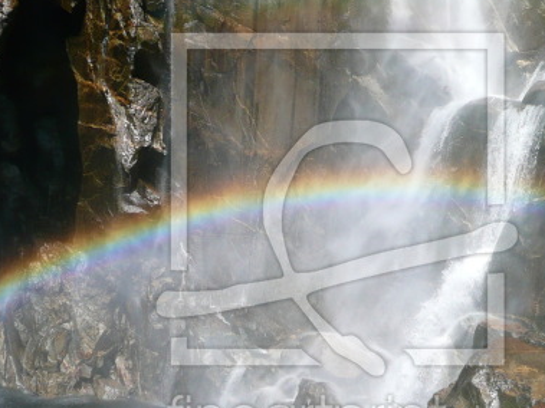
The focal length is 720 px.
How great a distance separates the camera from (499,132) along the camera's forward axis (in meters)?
12.4

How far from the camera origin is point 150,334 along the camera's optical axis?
50.2 ft

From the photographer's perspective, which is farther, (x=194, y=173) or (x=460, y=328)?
(x=194, y=173)

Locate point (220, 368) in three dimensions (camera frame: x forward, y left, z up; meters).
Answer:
(14.76, 1.05, -3.40)

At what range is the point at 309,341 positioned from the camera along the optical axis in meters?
14.8

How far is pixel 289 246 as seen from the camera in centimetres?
1502

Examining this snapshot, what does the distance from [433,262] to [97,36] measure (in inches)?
319

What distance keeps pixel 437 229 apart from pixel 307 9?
16.2ft

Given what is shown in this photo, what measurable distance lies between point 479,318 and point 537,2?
6.60 meters

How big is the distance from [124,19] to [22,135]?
3.89 m

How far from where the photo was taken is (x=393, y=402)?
11.8m

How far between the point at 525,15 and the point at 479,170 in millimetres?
3886

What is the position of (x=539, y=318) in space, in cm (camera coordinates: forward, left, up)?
(1147, -444, -189)

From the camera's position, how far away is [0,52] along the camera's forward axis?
1399 centimetres

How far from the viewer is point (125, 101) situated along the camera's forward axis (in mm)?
14832

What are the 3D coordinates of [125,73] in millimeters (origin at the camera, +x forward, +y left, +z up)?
(14721, 2883, 2575)

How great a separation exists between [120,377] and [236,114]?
6.08 m

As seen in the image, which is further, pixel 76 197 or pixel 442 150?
pixel 76 197

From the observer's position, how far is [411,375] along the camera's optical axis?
12.5m

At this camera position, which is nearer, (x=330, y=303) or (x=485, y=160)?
(x=485, y=160)

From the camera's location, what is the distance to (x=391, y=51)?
14.4m
